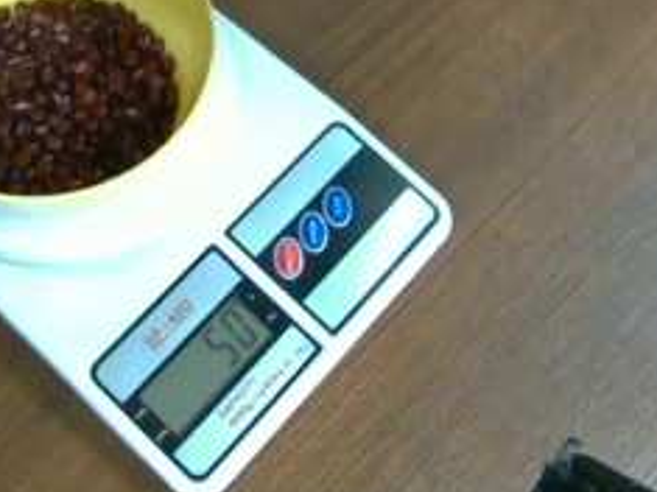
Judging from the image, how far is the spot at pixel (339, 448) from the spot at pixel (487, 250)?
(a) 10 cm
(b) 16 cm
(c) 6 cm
a
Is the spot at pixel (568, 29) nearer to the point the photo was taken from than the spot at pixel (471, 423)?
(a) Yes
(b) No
b
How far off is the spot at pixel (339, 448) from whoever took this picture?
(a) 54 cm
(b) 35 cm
b
